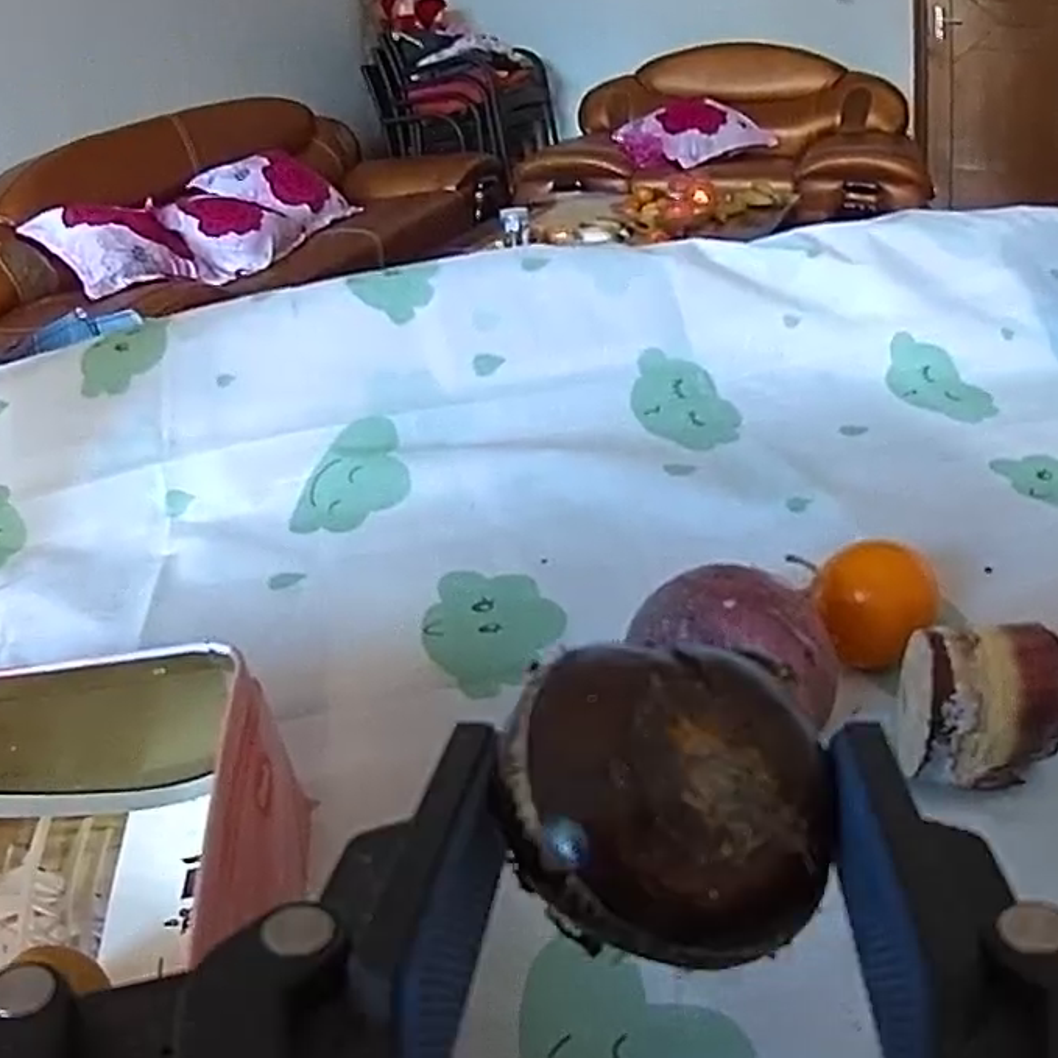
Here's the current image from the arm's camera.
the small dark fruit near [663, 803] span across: 38 mm.
